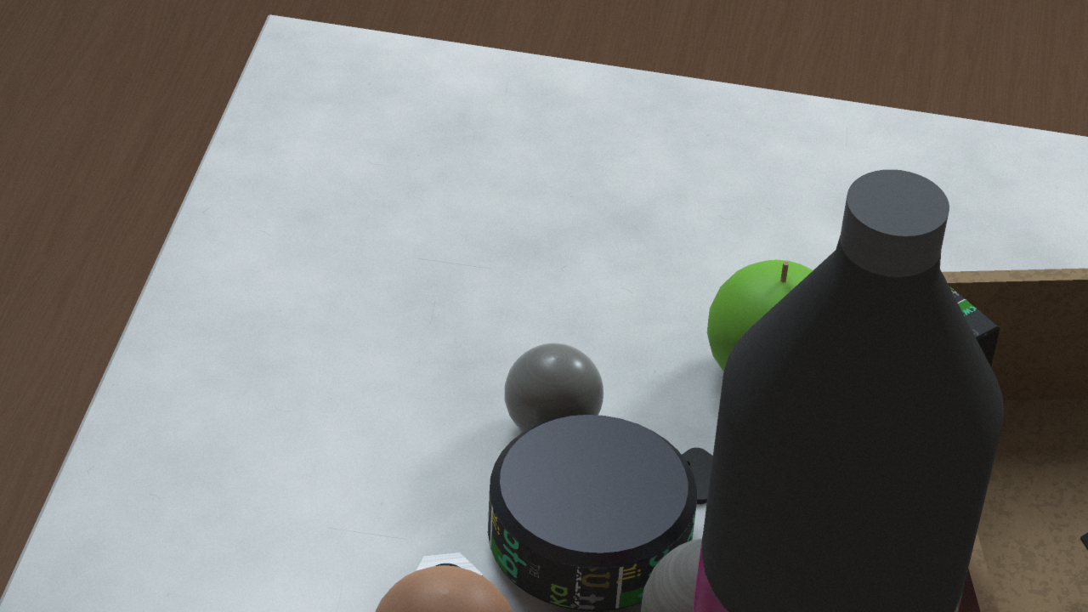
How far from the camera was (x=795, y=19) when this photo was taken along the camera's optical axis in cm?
234.8

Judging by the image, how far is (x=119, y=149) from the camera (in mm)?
2166

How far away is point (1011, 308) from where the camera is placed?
1073 mm

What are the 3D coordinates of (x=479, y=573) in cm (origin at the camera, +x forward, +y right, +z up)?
(101.1, -2.6, -10.8)

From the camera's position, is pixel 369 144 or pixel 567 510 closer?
pixel 567 510

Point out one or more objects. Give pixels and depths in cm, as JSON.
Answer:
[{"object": "bottle", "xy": [854, 427], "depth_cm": 74.7}, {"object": "ball", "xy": [552, 385], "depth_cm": 105.6}]

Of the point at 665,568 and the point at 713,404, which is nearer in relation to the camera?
the point at 665,568

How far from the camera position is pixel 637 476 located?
3.361ft

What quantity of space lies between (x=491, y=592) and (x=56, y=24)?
4.762 ft

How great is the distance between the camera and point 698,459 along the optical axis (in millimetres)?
1078

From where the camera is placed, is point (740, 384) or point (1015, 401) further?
point (1015, 401)

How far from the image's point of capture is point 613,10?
2346 millimetres

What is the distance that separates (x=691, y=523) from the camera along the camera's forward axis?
1.016 meters

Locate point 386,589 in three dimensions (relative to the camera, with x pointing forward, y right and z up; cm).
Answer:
(102.0, -6.4, -11.5)

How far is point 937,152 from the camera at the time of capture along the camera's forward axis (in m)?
1.244

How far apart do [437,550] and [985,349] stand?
0.874 feet

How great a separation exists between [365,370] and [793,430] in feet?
1.282

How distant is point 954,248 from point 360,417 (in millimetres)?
302
